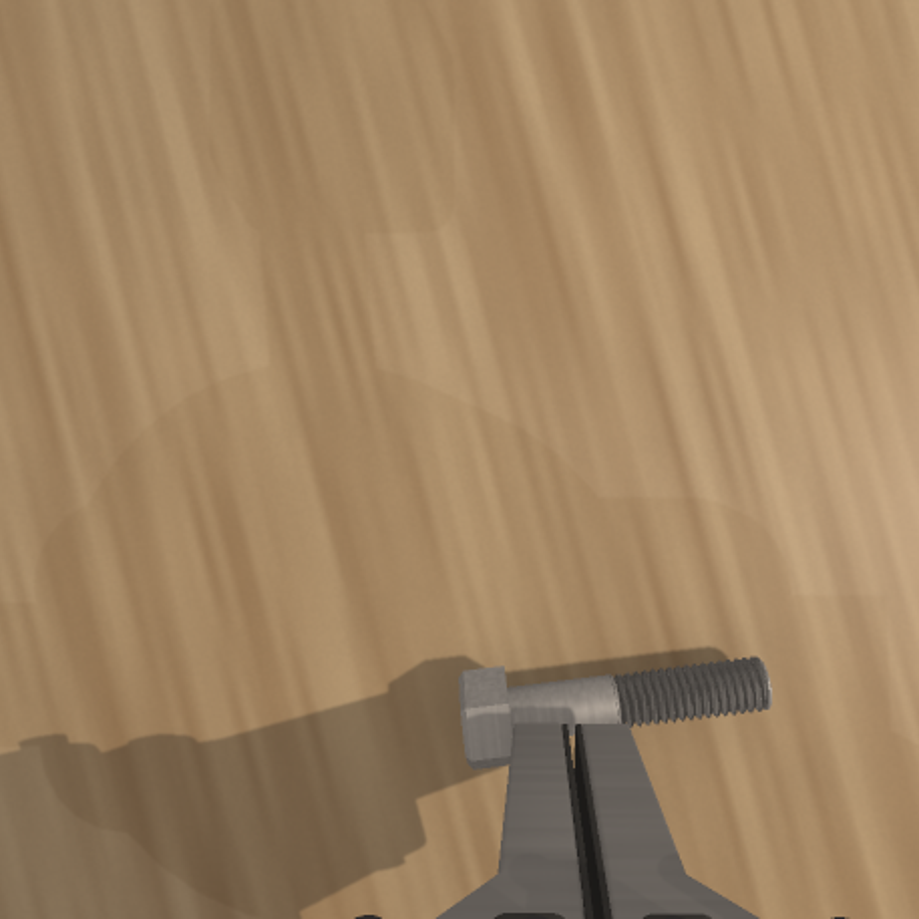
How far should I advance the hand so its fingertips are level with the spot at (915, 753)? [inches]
0.6
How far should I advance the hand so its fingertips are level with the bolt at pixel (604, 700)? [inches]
0.3
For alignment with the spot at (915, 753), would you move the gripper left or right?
right
